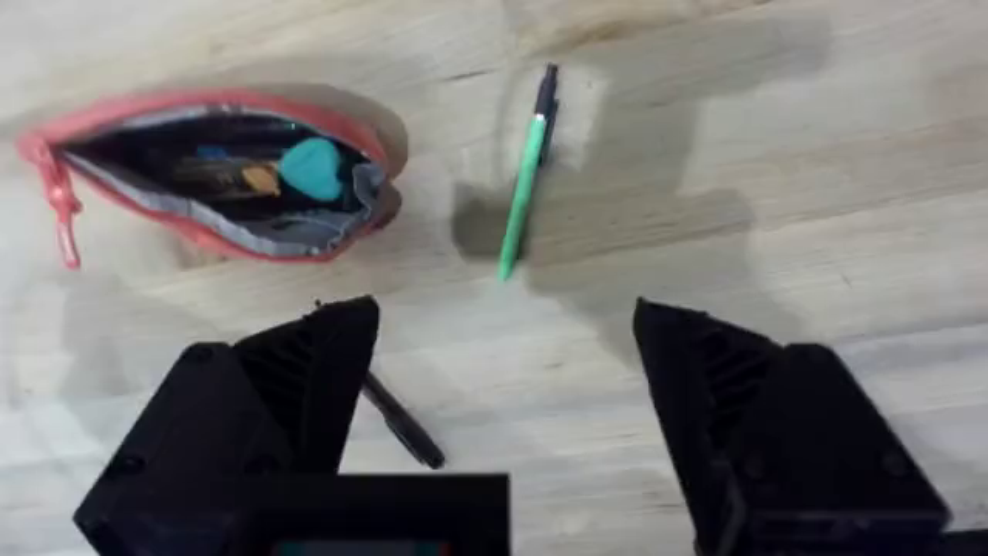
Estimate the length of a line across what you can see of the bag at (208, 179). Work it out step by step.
Real size ≈ 9.1 cm
Opposite edges: (206, 90), (211, 247)
Size in the image = sqrt((211 - 206)^2 + (247 - 90)^2) = 157 px
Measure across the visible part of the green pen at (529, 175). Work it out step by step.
Real size ≈ 14.5 cm
Opposite edges: (503, 280), (557, 66)
Size in the image = sqrt((557 - 503)^2 + (280 - 66)^2) = 221 px
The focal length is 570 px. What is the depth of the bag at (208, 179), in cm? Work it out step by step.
Distance from the camera = focal length * real size / size in the image = 570 * 9.1 / 157 = 33.0 cm
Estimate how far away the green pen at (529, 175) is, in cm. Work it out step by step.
Distance from the camera = focal length * real size / size in the image = 570 * 14.5 / 221 = 37.4 cm
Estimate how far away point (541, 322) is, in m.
0.407
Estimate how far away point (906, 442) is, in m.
0.392
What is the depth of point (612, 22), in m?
0.351
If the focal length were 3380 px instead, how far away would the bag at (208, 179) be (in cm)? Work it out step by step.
Distance from the camera = focal length * real size / size in the image = 3380 * 9.1 / 157 = 195.9 cm
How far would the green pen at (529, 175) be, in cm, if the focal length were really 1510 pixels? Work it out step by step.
Distance from the camera = focal length * real size / size in the image = 1510 * 14.5 / 221 = 99.1 cm
